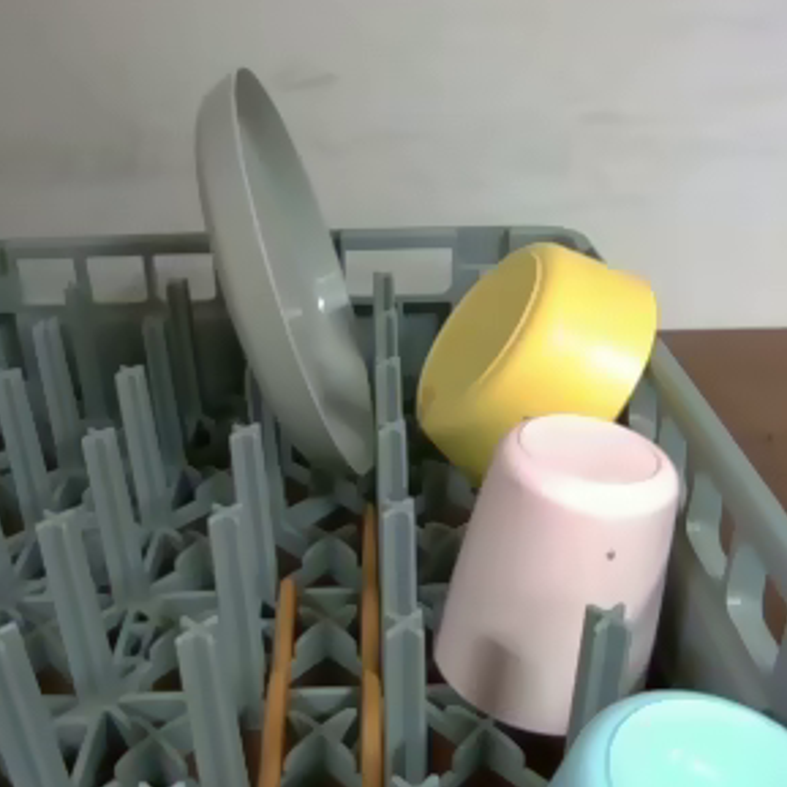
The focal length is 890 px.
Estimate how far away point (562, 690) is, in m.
0.28
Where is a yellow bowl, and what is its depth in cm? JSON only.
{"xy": [543, 344], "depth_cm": 34.0}
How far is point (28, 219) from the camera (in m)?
0.58
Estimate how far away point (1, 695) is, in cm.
23.0
